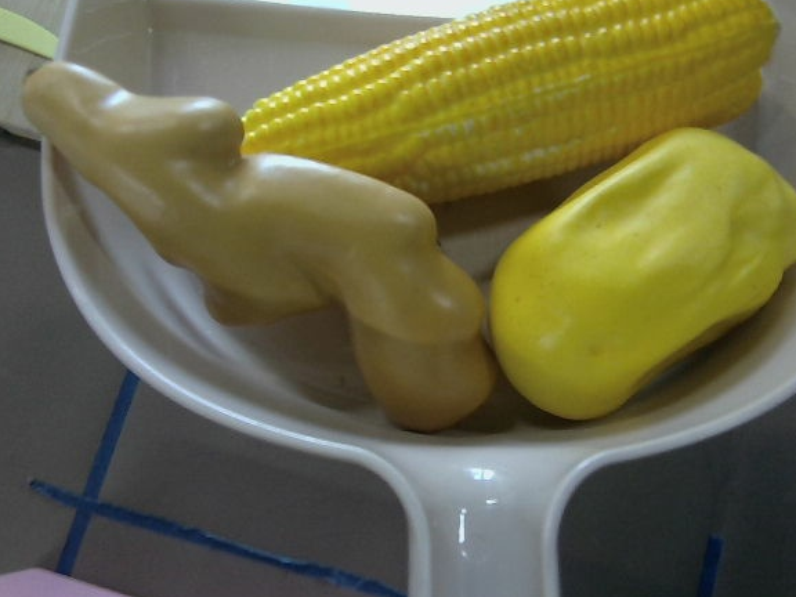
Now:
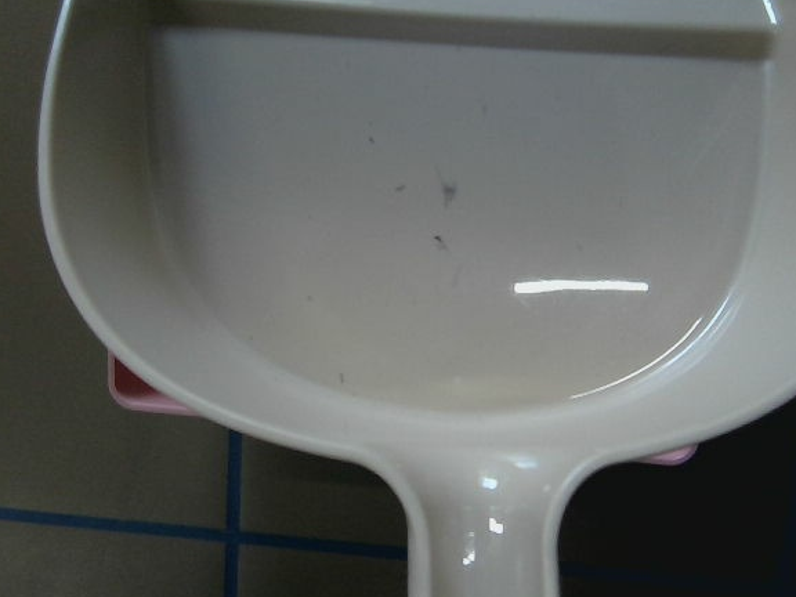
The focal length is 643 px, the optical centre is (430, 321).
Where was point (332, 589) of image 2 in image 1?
out of view
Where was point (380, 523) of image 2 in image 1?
out of view
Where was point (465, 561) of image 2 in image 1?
out of view
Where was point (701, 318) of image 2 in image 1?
out of view
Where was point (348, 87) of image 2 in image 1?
out of view
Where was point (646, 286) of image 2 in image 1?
out of view
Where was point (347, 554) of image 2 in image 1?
out of view
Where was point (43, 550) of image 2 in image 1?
out of view
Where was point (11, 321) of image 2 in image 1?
out of view
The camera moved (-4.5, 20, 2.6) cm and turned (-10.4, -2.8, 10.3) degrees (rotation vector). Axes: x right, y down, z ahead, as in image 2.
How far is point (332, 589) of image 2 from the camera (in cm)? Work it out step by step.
Match in image 1: out of view, so can't triangulate
Depth ~ 46.6 cm
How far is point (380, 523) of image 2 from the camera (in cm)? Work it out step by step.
Match in image 1: out of view, so can't triangulate
Depth ~ 46.1 cm
